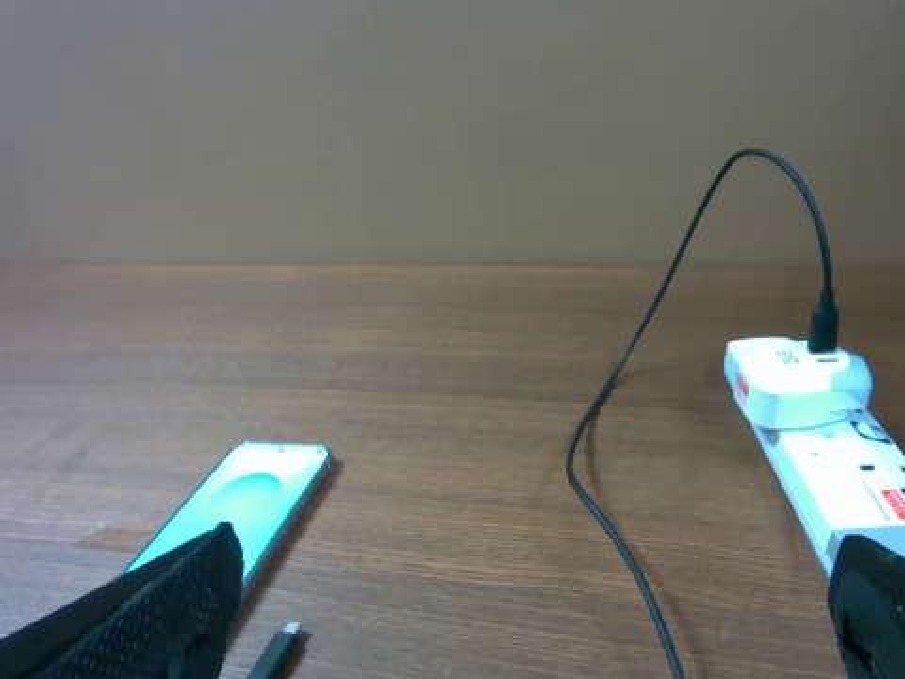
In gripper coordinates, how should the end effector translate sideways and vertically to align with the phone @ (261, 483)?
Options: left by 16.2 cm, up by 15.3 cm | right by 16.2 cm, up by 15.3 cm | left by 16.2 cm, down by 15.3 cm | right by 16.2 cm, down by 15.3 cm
left by 16.2 cm, down by 15.3 cm
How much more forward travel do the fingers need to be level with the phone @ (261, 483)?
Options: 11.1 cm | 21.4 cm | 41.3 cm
21.4 cm
